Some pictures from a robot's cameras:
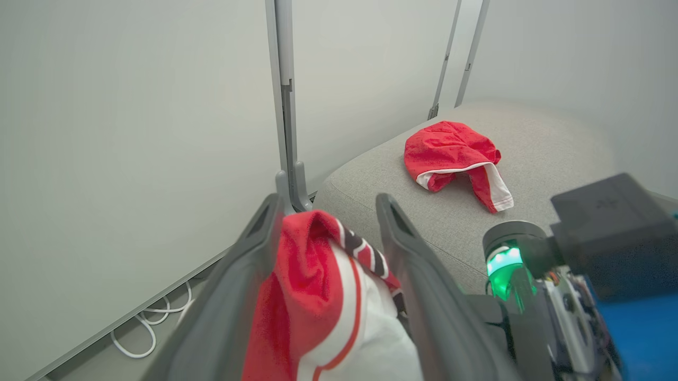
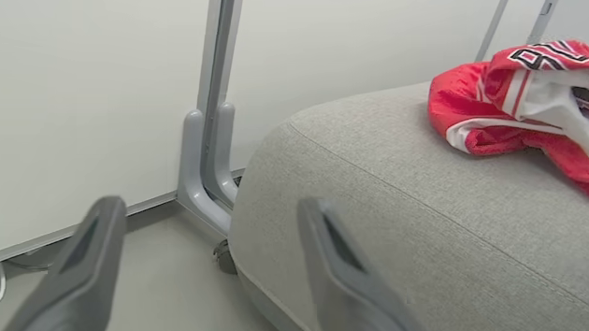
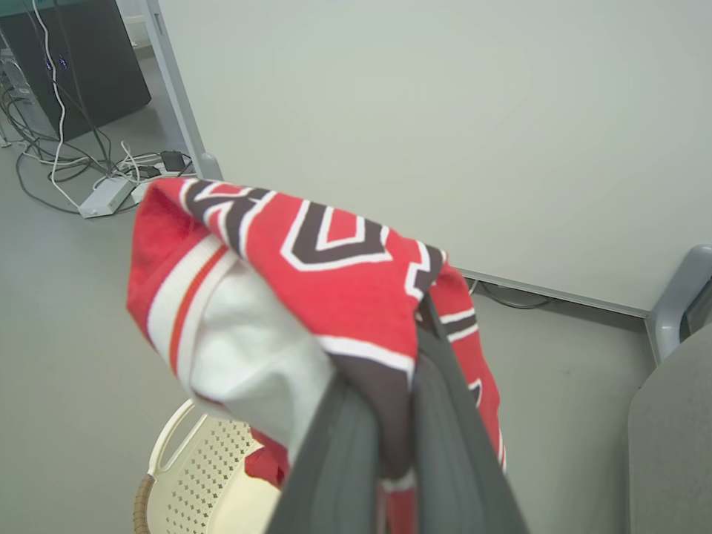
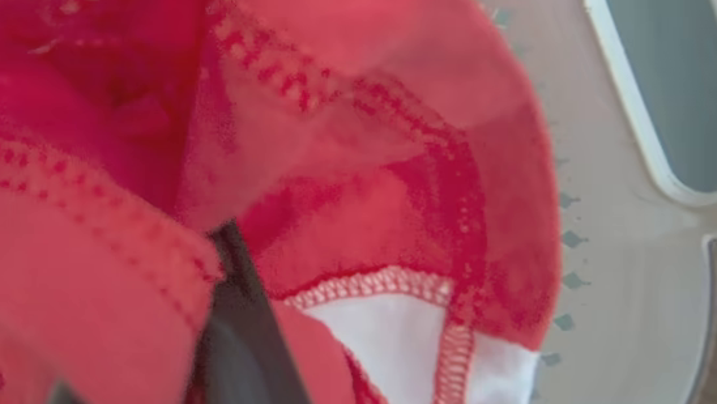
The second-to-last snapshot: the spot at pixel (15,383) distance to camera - 27.6 inches
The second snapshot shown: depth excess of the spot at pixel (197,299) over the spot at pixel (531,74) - 10.3 inches
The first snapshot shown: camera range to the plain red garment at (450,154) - 19.5 inches
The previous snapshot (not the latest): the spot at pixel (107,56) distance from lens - 64.8 inches
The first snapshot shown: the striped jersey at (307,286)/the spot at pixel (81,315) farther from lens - The spot at pixel (81,315)
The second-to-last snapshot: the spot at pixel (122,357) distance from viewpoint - 28.6 inches
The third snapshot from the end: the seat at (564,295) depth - 15.3 inches
